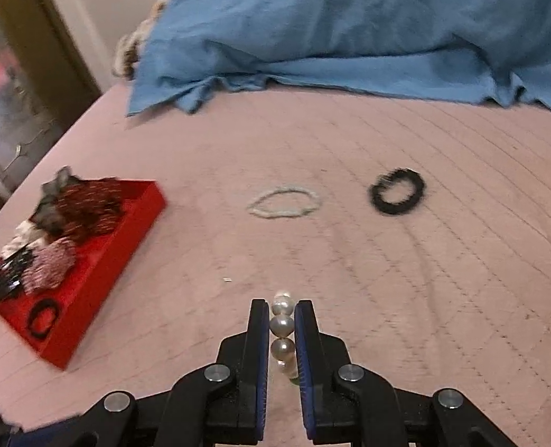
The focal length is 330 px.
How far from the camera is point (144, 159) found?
479 mm

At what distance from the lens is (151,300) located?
0.957 ft

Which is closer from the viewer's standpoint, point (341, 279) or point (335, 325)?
point (335, 325)

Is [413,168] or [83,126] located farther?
[83,126]

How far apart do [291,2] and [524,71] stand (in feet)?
1.30

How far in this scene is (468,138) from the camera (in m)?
0.33

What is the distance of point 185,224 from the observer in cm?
35.2

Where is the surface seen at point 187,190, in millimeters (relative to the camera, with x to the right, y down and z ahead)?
(-109, -41, 393)

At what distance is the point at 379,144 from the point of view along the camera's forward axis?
1.183ft

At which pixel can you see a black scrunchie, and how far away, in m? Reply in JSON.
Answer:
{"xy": [399, 190], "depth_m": 0.308}

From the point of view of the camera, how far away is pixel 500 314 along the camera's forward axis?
198 mm

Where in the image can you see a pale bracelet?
(283, 202)

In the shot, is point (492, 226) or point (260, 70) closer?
point (492, 226)

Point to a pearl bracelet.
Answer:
(282, 335)

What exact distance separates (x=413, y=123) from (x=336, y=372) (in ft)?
1.23

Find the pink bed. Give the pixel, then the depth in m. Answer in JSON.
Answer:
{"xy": [494, 283], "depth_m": 0.216}

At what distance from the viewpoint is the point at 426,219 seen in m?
0.28

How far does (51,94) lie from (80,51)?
0.680 ft

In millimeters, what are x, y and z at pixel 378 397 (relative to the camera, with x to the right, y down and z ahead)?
(26, 43, 70)

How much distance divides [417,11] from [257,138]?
310 mm

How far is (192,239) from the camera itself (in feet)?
1.10
